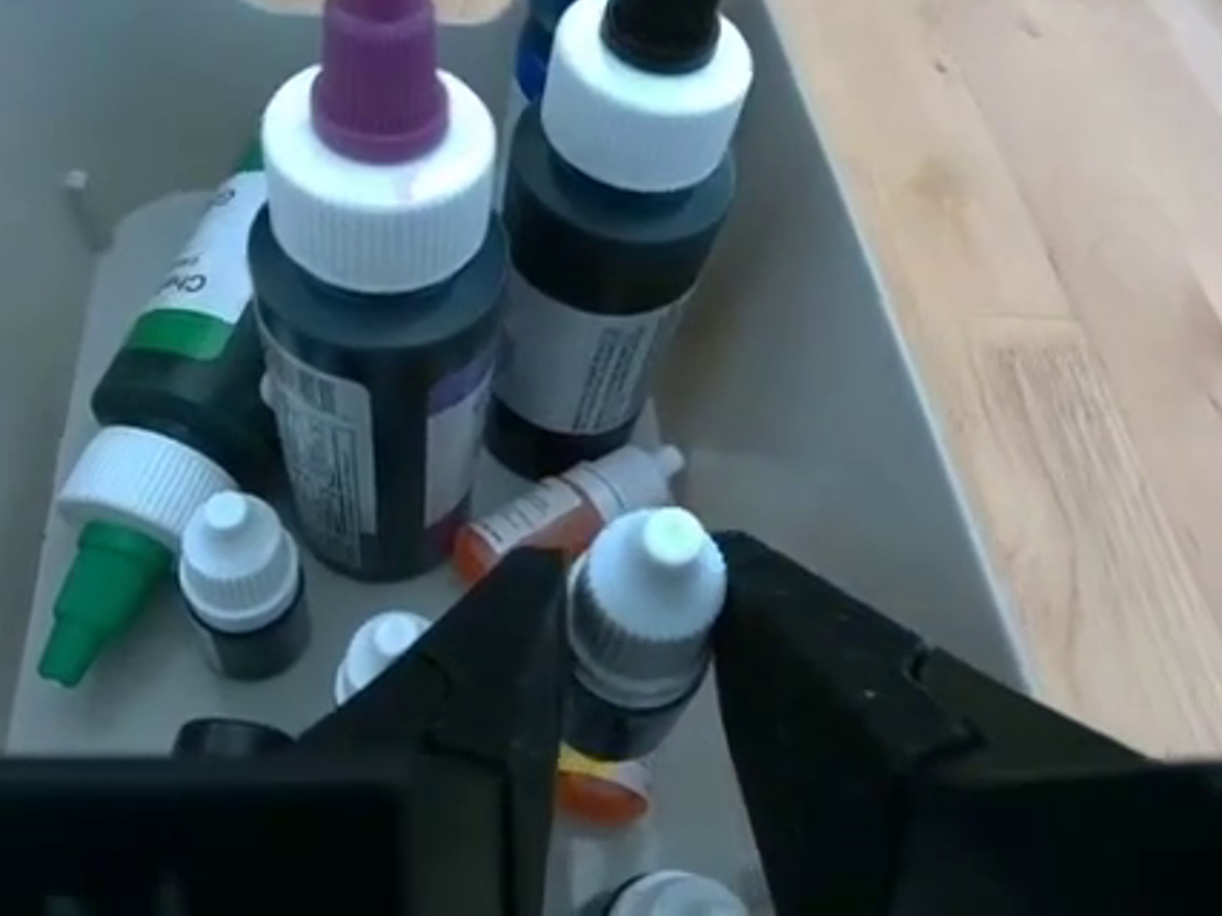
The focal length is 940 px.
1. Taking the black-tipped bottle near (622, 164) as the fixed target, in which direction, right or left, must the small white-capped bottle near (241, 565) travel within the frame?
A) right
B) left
A) right
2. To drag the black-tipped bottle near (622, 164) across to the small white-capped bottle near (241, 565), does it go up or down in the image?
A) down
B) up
A) down
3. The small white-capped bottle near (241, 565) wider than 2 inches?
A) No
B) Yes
A) No
